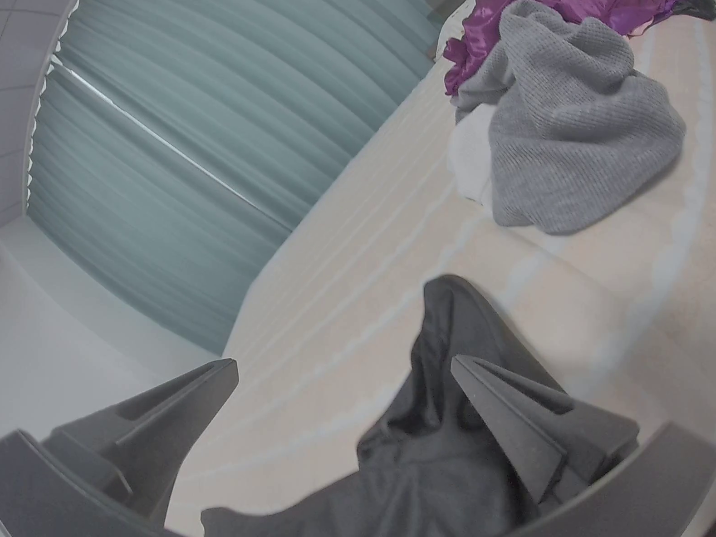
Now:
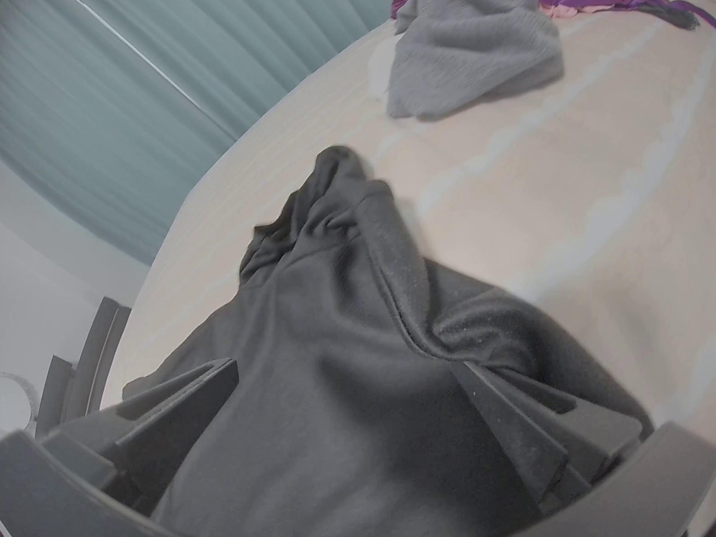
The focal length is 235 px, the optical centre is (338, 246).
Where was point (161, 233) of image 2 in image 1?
[225, 323]
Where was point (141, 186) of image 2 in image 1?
[203, 280]
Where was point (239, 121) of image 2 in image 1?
[292, 213]
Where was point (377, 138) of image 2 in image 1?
[497, 261]
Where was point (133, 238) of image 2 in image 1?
[198, 328]
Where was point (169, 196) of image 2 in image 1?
[232, 288]
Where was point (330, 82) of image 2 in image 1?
[386, 170]
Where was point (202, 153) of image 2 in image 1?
[260, 246]
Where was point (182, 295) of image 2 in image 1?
[266, 432]
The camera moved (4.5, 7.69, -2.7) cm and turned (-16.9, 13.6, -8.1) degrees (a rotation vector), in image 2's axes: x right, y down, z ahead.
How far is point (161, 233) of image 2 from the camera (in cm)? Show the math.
In image 1: (225, 323)
Lens distortion: too large to triangulate
Depth by eye ≈ 171.0 cm
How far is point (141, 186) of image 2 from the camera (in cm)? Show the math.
In image 1: (203, 280)
Lens distortion: too large to triangulate
Depth by eye ≈ 138.0 cm
